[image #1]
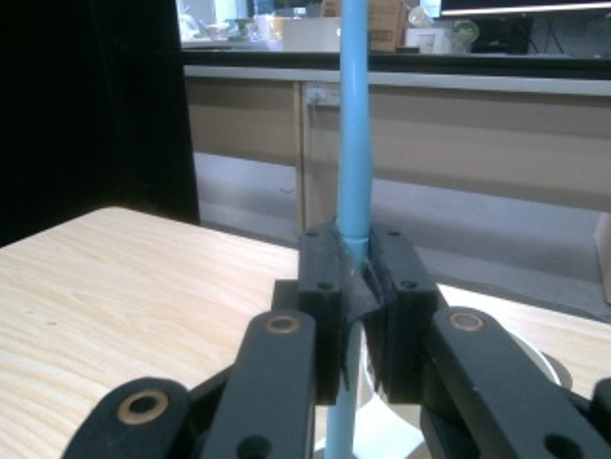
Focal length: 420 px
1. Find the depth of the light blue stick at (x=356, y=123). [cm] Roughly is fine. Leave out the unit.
9
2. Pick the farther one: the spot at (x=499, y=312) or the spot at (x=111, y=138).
spot at (x=111, y=138)
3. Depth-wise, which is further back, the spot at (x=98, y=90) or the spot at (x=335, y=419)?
spot at (x=98, y=90)
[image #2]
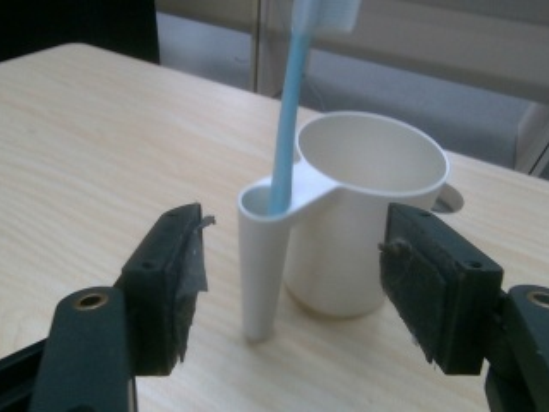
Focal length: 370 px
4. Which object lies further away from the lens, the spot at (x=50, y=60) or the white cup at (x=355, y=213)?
spot at (x=50, y=60)
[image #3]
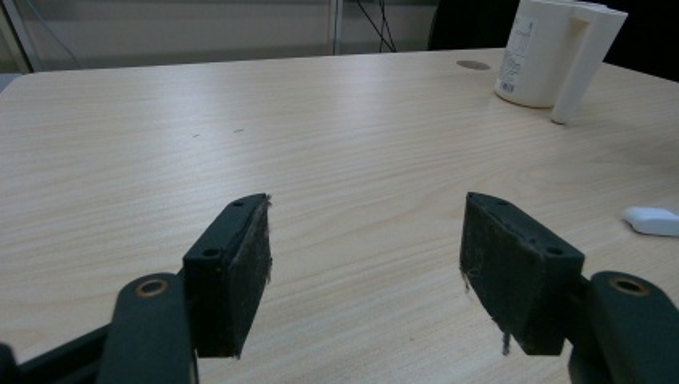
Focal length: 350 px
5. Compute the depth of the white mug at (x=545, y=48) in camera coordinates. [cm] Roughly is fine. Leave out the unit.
34
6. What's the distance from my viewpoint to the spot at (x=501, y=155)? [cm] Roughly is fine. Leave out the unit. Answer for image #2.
152
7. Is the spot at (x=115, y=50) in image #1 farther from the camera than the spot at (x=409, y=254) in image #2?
yes
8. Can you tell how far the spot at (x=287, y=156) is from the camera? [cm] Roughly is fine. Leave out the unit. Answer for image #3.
25
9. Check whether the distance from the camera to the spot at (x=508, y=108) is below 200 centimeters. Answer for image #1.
yes
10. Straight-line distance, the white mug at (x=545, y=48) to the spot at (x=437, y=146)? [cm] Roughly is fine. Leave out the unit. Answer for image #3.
16
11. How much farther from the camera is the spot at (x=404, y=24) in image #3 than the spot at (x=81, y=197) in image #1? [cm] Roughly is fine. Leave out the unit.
39
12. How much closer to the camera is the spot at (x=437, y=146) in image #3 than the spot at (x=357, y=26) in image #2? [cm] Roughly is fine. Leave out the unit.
97
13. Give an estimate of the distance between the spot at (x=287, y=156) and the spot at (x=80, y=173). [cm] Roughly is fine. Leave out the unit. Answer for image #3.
13
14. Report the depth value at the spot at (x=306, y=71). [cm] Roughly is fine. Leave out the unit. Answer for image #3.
43
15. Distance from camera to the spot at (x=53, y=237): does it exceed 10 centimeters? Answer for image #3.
yes
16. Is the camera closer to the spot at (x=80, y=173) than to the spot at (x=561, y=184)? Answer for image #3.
yes
